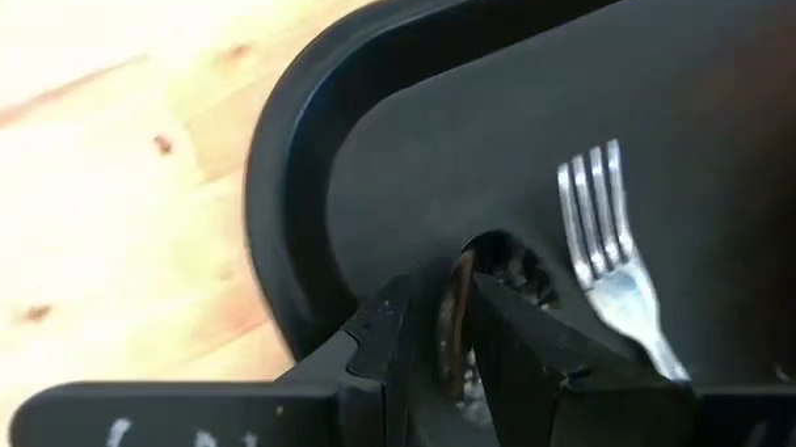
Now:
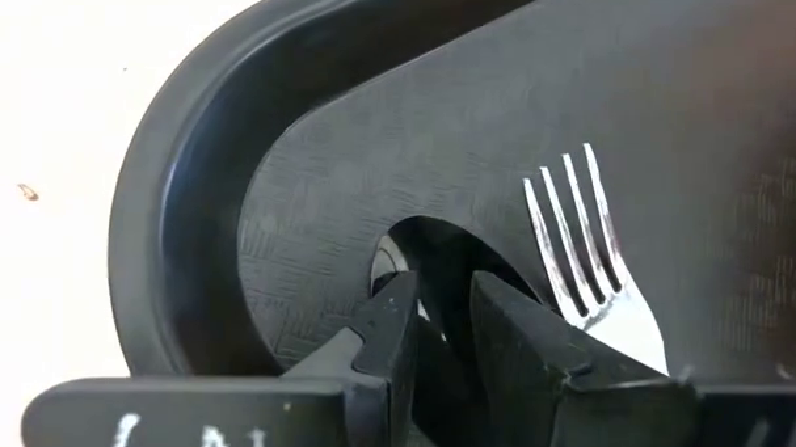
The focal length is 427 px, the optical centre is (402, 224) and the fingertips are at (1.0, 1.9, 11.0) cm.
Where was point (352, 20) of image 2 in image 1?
[428, 26]
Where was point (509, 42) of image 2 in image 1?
[553, 51]
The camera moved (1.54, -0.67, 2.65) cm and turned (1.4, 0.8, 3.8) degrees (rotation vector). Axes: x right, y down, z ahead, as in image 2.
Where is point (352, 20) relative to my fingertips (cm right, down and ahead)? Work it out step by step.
Match in image 1: (428, 26)
Lens distortion: small
With the camera's turn undone = (428, 26) rotated by (-1.4, -0.8, -3.8) degrees = (409, 38)
Shift in x = 409 − 352 = 57 px
Pixels from centre = 409 − 402 = 7 px
Depth = (focal length × move right − pixels from centre × move ahead) ÷ shift = (427 × 1.54 − 7 × 2.65) ÷ 57 = (657.58 − 18.55) ÷ 57 = 639.03 ÷ 57 = 11.2 cm
Right of the camera = (x − centre x) × depth ÷ focal length = (352 − 402) × 11.2 ÷ 427 = -1.3 cm
Down from the camera = (y − centre y) × depth ÷ focal length = (20 − 224) × 11.2 ÷ 427 = -5.4 cm
From the fingertips = (right, down, depth) − fingertips = (-1.3, -5.4, 11.2) − (1.0, 1.9, 11.0) = (-2.3, -7.3, 0.2) cm
Is that point where the fingertips would close? no
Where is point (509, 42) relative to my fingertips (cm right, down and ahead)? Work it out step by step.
Match in image 1: (553, 51)
Lens distortion: small
With the camera's turn undone = (553, 51) rotated by (-1.4, -0.8, -3.8) degrees = (534, 55)
Shift in x = 534 − 509 = 25 px
Pixels from centre = 534 − 402 = 132 px
Depth = (focal length × move right − pixels from centre × move ahead) ÷ shift = (427 × 1.54 − 132 × 2.65) ÷ 25 = (657.58 − 349.8) ÷ 25 = 307.78 ÷ 25 = 12.3 cm
Right of the camera = (x − centre x) × depth ÷ focal length = (509 − 402) × 12.3 ÷ 427 = 3.1 cm
Down from the camera = (y − centre y) × depth ÷ focal length = (42 − 224) × 12.3 ÷ 427 = -5.2 cm
From the fingertips = (right, down, depth) − fingertips = (3.1, -5.2, 12.3) − (1.0, 1.9, 11.0) = (2.1, -7.1, 1.3) cm
Is that point where the fingertips would close? no
